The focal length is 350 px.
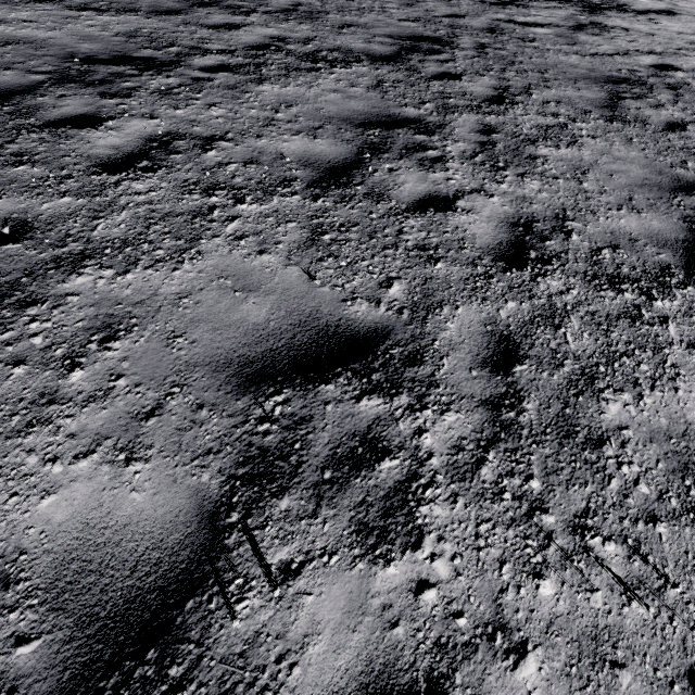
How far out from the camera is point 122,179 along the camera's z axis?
342cm

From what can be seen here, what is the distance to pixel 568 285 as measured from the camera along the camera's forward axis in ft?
10.9

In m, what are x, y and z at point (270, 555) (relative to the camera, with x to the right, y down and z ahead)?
(-0.40, 1.09, 1.82)

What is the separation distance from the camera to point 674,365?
2898mm

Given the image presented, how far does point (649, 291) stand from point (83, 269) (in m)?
5.09

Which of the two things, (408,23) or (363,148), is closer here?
(363,148)

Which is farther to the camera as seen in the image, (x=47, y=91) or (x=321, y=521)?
(x=47, y=91)

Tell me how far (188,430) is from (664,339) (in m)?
3.92

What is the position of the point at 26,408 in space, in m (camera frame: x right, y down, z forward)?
(-1.92, 0.37, 2.08)

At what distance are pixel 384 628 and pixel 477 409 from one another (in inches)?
54.6

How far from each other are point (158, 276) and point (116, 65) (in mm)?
4401

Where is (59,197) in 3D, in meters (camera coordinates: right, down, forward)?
(-2.62, -1.37, 3.16)

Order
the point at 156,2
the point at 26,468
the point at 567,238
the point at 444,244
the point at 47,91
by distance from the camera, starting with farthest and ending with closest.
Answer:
the point at 156,2, the point at 47,91, the point at 567,238, the point at 444,244, the point at 26,468

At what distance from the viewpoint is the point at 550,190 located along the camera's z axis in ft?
14.2

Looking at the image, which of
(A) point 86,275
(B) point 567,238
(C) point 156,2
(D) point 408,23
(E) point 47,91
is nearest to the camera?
(A) point 86,275

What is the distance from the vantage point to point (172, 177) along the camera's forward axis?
3.54m

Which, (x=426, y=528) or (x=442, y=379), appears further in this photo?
(x=442, y=379)

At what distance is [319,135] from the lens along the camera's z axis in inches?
174

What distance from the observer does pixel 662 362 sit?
290cm

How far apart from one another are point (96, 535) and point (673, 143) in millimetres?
8880

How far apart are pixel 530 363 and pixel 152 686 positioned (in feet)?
9.54

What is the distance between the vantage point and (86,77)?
4.60 m

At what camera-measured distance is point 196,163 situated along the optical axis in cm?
373
